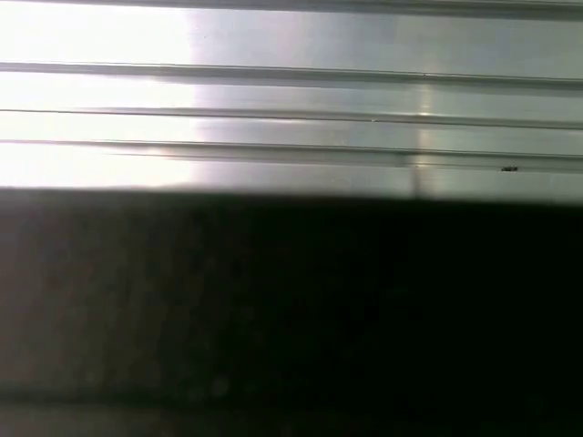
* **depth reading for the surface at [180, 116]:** 189mm
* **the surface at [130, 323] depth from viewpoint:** 161mm
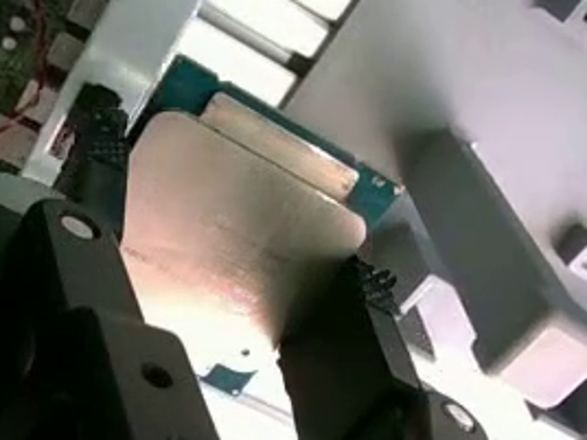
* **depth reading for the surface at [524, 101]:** 379mm
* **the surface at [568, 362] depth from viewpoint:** 264mm
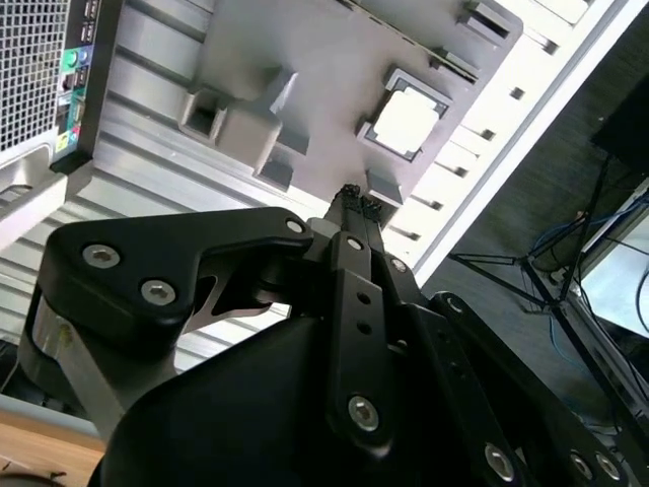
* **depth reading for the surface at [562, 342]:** 1594mm
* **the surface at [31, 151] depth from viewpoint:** 294mm
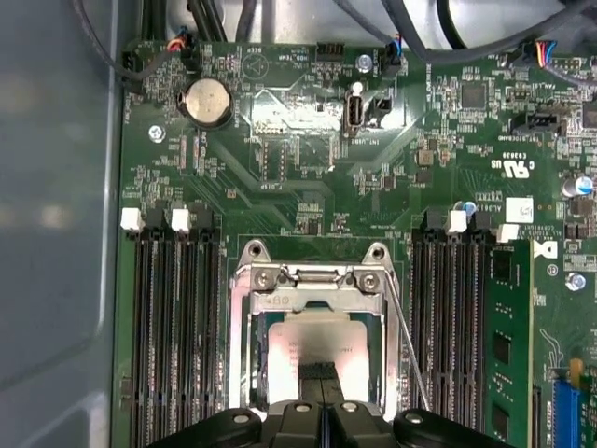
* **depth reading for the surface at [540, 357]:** 169mm
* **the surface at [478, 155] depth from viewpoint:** 171mm
